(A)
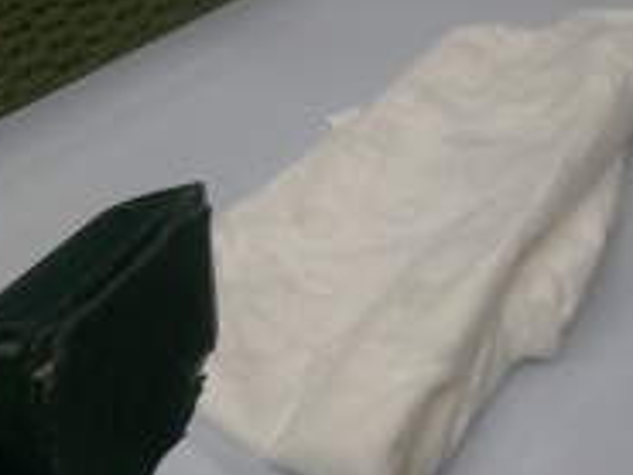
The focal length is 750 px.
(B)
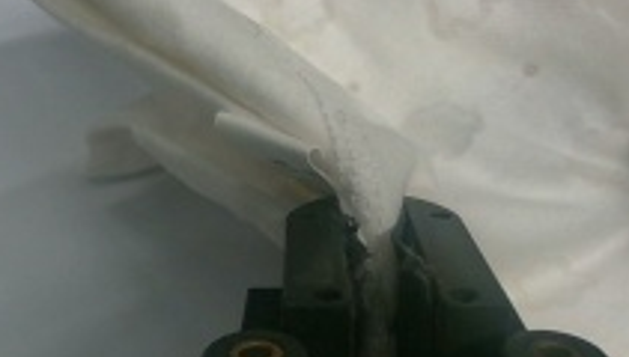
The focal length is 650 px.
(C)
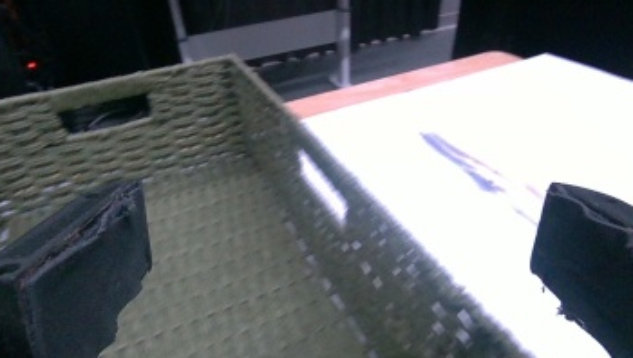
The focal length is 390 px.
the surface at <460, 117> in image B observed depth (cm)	11.9
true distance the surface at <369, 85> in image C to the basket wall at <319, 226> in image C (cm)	41.7
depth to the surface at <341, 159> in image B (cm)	9.7
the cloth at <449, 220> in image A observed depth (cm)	26.3
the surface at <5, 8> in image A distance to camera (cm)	40.9
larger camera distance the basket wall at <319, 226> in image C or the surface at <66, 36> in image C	surface at <66, 36> in image C
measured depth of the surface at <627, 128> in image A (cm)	27.2
